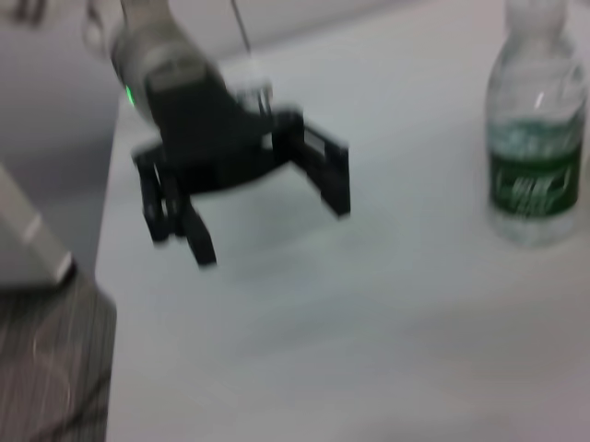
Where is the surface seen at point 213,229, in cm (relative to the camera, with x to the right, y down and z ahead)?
(-7.9, 0.7, 50.2)

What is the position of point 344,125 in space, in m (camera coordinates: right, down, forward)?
(0.046, -0.102, 0.588)

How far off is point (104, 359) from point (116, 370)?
3.632 ft

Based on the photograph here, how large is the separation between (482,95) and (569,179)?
0.23m

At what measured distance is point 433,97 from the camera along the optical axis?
589 millimetres

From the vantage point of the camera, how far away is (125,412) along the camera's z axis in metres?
0.37

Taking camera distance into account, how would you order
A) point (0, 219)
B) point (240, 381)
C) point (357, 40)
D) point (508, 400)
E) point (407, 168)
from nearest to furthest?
point (508, 400)
point (240, 381)
point (407, 168)
point (357, 40)
point (0, 219)

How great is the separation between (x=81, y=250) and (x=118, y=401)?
0.64m

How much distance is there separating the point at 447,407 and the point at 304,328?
111 millimetres

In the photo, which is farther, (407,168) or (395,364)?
(407,168)

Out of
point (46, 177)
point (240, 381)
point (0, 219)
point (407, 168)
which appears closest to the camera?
point (240, 381)

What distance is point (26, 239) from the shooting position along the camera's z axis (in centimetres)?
163.0

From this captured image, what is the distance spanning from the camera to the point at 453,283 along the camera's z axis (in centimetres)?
38.8

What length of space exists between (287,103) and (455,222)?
29.6cm

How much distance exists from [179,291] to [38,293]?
1.46 m

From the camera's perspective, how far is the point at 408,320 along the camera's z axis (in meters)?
0.37

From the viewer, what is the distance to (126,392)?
0.38m

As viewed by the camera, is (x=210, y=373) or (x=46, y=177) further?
(x=46, y=177)

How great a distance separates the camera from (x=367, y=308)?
389mm

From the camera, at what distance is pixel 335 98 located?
641 mm

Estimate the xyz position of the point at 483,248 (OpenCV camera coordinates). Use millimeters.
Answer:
(132, 19, 406)

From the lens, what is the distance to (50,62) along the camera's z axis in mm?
759

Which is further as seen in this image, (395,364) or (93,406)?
(93,406)
